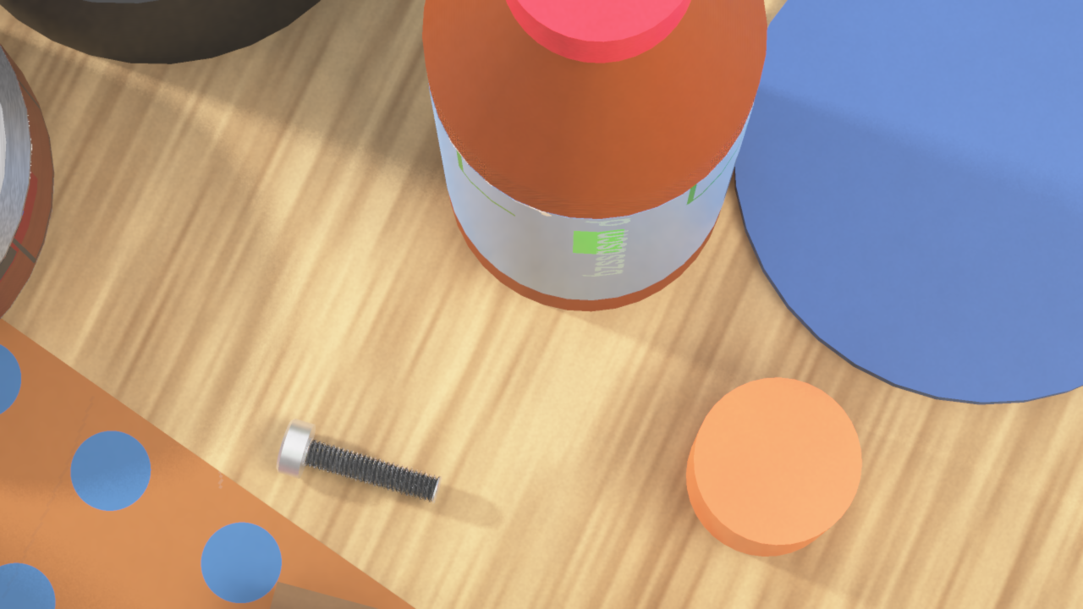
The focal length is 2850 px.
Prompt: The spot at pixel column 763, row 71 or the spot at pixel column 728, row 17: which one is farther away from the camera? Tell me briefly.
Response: the spot at pixel column 763, row 71

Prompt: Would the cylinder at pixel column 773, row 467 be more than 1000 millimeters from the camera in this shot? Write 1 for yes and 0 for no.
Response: 0

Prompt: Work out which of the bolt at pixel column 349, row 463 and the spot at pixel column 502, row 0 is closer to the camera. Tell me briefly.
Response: I'd say the spot at pixel column 502, row 0.

